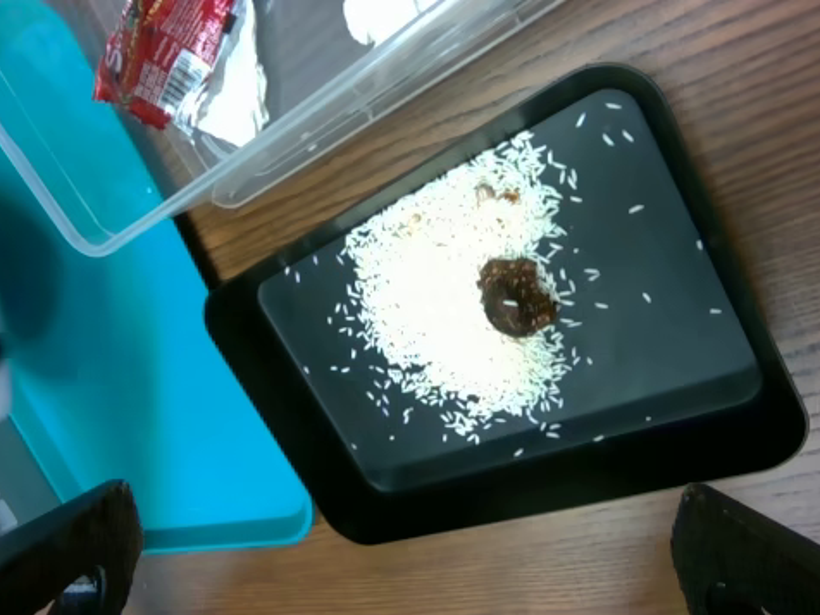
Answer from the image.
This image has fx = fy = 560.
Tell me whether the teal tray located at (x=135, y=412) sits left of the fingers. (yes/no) yes
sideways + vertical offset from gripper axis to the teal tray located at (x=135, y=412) left by 224 millimeters, then down by 199 millimeters
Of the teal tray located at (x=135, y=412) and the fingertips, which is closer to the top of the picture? the teal tray located at (x=135, y=412)
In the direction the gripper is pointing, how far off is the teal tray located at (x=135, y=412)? ~310 millimeters
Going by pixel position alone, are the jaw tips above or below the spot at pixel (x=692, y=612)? above
